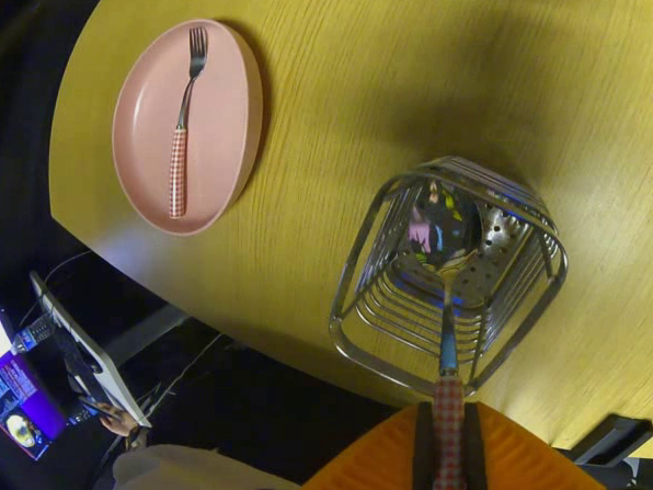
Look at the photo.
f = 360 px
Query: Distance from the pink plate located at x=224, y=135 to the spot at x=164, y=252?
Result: Approx. 178 millimeters.
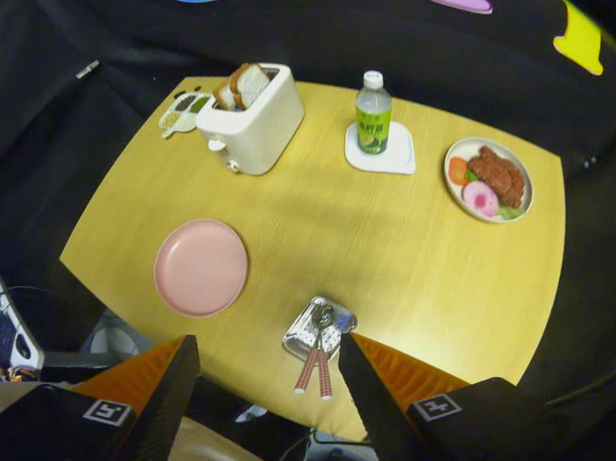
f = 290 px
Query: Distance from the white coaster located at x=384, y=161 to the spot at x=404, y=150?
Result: Approx. 51 millimeters.
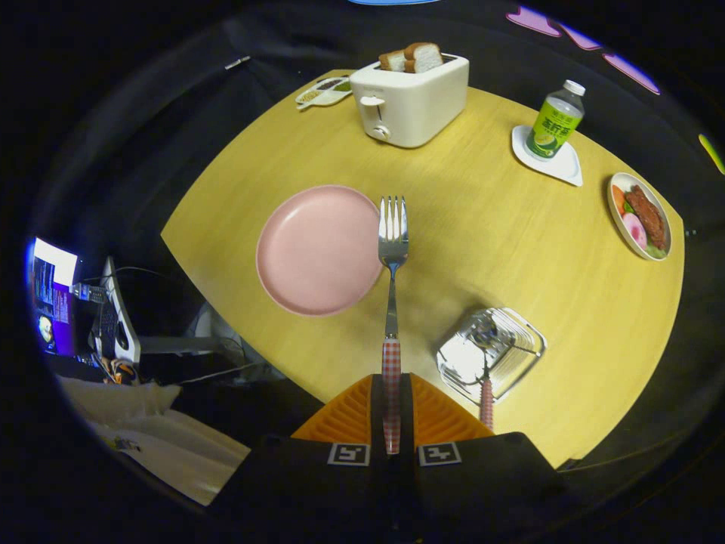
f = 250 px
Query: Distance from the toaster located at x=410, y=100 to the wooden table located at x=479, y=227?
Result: Approx. 226 millimeters.
